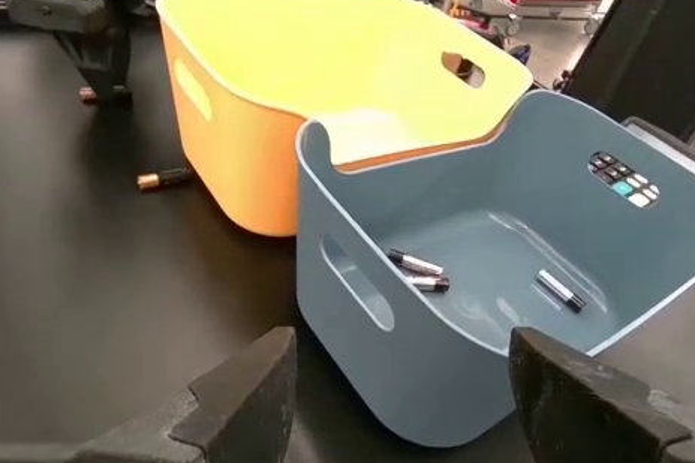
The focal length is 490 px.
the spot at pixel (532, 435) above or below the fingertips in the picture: below
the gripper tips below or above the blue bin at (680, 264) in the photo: below
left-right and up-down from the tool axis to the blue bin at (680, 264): 223 mm right, 64 mm down
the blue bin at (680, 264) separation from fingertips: 325 mm
